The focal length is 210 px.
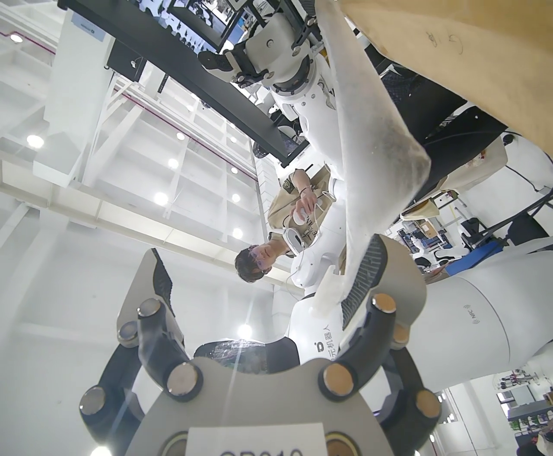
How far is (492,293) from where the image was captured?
1.177ft

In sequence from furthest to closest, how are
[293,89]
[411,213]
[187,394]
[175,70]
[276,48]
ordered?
[411,213]
[175,70]
[293,89]
[276,48]
[187,394]

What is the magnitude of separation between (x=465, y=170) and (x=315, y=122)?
106.8cm

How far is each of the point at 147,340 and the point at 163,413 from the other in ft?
0.07

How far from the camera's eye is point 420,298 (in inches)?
3.04

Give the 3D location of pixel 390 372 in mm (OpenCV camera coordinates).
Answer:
(44, 52, 75)

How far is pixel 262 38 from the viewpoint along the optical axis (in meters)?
0.23

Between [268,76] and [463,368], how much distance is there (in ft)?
1.91

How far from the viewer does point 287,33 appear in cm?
21.7

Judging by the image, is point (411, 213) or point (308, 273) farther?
point (411, 213)

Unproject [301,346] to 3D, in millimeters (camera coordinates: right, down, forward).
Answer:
(69, 261, 468)

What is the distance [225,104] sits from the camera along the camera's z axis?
66.2 centimetres

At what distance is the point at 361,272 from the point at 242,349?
538 mm

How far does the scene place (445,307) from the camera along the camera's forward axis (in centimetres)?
39.3

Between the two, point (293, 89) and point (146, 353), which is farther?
point (293, 89)

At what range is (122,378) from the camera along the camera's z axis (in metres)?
0.07

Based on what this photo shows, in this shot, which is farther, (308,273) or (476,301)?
(308,273)

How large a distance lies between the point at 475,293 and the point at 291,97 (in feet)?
1.63

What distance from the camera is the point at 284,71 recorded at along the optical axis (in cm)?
26.1

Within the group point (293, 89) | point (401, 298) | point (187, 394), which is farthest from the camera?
point (293, 89)

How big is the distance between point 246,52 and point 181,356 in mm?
304

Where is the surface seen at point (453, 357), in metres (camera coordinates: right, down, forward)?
(0.336, 0.232, 0.359)

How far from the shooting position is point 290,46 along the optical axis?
0.23 m
